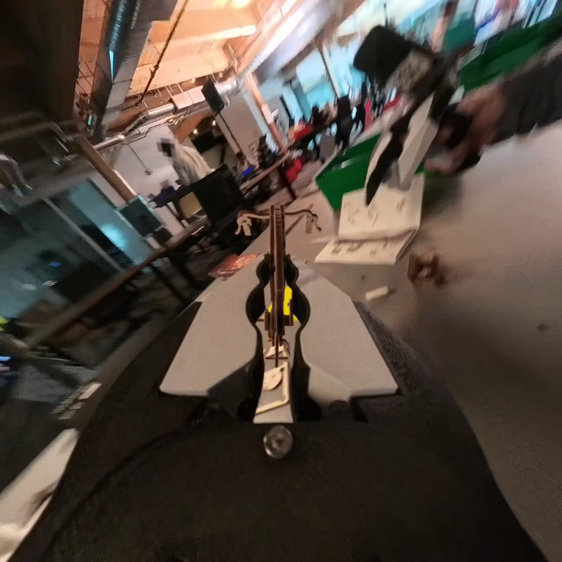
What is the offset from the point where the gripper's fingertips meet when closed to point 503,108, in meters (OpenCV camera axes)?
(0.236, -0.168, 0.098)

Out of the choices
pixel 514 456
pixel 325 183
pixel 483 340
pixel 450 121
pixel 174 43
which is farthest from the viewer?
pixel 174 43

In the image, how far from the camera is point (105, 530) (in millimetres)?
39

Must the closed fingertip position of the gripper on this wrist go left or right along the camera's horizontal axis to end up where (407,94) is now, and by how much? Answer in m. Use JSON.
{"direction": "right", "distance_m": 0.155}

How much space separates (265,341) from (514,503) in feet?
0.92

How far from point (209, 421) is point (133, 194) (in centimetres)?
562.7

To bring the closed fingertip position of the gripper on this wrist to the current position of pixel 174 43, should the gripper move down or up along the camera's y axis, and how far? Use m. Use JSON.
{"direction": "up", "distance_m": 4.080}

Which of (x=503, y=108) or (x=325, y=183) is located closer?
(x=503, y=108)

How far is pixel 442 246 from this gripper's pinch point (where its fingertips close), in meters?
0.28

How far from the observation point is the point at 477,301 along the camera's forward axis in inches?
9.22

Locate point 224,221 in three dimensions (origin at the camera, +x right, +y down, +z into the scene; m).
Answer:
(-0.545, -0.573, 2.269)

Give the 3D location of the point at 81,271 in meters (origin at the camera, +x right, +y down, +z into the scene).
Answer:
(-2.241, -0.107, 2.645)

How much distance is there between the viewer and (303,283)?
10.8cm

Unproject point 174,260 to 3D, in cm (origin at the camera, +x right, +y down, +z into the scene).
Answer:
(-104.6, -20.3, 232.5)

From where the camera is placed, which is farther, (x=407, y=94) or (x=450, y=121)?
(x=407, y=94)

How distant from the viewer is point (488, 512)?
44mm

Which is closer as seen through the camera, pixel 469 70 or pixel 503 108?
pixel 503 108

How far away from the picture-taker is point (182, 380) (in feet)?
0.22

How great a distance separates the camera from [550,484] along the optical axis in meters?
0.13

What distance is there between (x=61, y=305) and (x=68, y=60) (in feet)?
13.79

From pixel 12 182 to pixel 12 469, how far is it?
4.13 m

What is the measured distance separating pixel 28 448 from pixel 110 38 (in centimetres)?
428.8

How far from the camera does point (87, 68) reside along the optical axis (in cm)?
358.8

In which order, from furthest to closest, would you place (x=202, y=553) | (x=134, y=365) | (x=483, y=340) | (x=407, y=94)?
(x=407, y=94)
(x=483, y=340)
(x=134, y=365)
(x=202, y=553)

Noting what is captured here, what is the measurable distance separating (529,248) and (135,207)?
7.487ft

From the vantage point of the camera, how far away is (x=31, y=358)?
517 mm

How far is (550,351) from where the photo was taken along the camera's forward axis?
175mm
